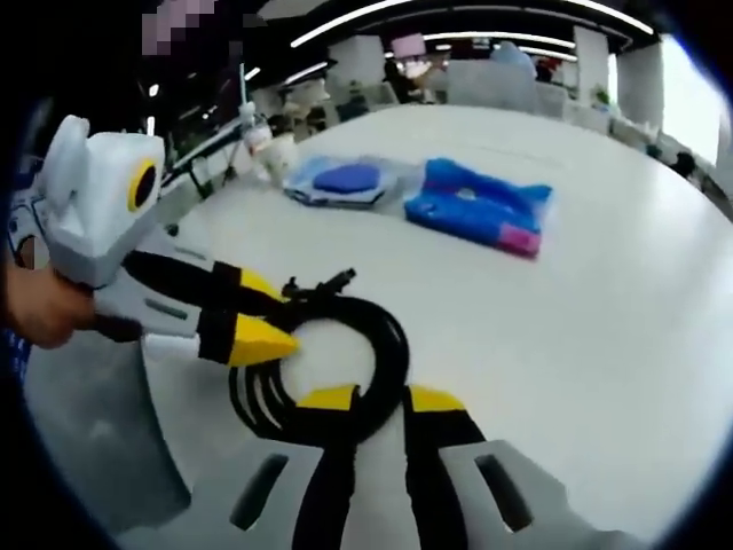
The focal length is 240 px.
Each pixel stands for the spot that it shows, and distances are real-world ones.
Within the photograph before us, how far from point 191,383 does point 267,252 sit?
157mm

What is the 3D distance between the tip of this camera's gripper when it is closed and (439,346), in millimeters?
32

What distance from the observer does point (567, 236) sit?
0.177 metres

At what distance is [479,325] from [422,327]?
3.7cm

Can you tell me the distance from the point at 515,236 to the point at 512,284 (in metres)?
0.041

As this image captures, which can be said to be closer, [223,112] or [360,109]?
[223,112]

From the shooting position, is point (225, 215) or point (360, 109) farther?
point (360, 109)

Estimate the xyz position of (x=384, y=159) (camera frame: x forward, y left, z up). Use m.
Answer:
(0.332, -0.010, 0.178)

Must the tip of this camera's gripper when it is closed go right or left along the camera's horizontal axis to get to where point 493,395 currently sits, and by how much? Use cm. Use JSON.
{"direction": "right", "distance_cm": 5.2}

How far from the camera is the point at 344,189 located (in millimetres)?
292

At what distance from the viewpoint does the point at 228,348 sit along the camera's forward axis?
10.7 cm

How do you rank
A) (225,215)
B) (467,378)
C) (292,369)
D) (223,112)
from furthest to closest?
(223,112) > (225,215) > (292,369) > (467,378)

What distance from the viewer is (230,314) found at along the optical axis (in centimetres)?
11.9

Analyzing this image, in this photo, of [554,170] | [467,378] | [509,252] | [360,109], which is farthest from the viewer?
[360,109]

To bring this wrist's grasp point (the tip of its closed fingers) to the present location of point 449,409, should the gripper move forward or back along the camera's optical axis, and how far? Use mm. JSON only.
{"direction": "back", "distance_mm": 49}

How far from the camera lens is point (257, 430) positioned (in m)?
0.116

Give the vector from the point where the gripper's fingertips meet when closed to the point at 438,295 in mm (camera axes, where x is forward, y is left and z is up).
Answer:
(38, -31, 44)

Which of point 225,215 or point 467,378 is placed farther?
point 225,215

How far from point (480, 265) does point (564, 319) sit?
0.077 meters

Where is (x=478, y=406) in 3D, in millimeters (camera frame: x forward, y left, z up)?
(109, -54, -68)

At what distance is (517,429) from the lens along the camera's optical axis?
9.4 centimetres

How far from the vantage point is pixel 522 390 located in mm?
107

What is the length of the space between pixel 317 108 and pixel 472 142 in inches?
170.47

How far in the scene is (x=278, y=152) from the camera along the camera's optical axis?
34.4cm

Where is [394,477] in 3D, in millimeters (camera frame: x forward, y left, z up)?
(91, -9, -99)

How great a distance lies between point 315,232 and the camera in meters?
0.253

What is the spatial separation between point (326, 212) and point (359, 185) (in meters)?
0.055
